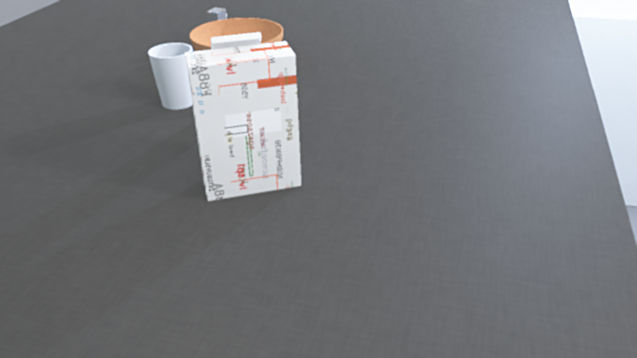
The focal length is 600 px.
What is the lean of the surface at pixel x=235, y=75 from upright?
0°
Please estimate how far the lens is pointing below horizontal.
32°
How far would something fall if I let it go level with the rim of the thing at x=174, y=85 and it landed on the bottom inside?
2.4 in
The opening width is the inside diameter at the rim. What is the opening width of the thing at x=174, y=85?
1.8 in
